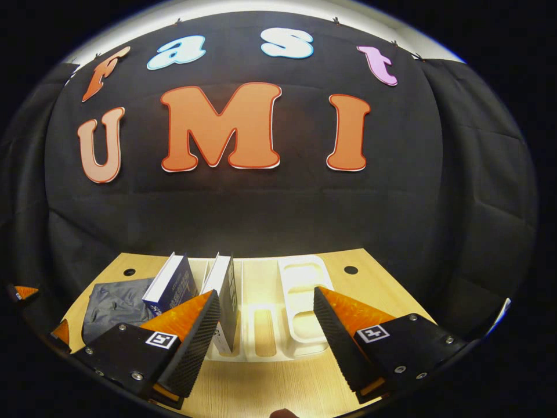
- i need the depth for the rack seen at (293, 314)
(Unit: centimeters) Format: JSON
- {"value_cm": 28.2}
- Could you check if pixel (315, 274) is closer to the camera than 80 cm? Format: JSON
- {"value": true}
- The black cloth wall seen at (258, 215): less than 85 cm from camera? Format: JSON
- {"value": true}
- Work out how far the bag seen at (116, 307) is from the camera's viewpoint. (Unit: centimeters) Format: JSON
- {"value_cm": 28.6}
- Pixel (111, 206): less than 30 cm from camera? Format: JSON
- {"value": false}
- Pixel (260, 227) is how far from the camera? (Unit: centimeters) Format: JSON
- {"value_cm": 64.7}
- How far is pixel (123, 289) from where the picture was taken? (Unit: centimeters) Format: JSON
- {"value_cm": 35.9}
